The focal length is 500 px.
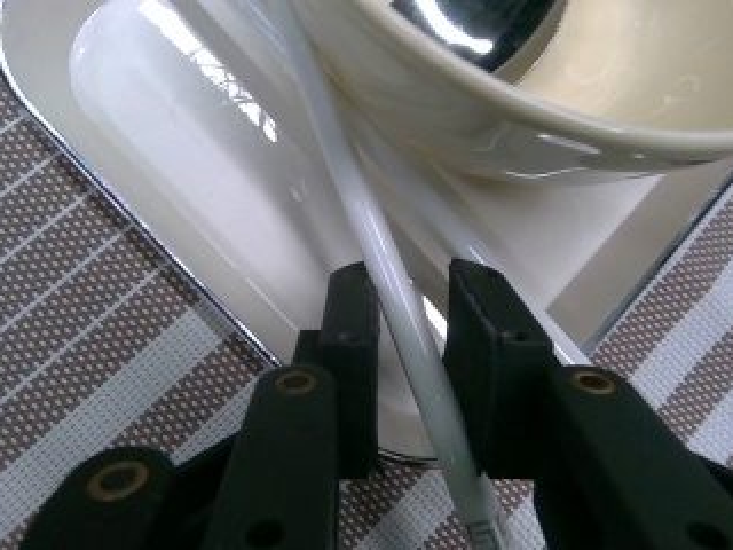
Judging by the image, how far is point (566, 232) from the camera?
0.132 meters

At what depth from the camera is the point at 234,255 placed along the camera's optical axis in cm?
12.1

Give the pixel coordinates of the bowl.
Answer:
(571, 104)

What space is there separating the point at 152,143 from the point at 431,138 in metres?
0.072

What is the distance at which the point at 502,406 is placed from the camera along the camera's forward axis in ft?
0.244

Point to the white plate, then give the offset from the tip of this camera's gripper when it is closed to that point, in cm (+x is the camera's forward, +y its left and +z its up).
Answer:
[147, 138], offset (1.0, 6.3, 4.0)

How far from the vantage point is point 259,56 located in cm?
12.9

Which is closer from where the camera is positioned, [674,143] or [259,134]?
[674,143]

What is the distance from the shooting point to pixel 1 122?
0.121 metres

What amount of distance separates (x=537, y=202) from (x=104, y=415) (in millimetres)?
119

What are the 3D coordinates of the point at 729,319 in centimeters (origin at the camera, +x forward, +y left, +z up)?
(13.7, -10.1, -1.2)

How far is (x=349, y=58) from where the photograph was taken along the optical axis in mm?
78

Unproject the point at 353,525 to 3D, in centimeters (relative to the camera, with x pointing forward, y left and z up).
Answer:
(11.8, 0.3, -6.0)

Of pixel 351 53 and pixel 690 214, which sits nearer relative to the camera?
pixel 351 53

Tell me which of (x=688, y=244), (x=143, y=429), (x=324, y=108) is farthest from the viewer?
(x=688, y=244)

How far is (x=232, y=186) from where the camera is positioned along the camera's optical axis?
4.86 inches

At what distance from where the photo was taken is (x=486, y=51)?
0.345ft

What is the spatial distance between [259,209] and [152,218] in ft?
0.084

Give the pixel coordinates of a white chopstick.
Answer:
[342, 173]
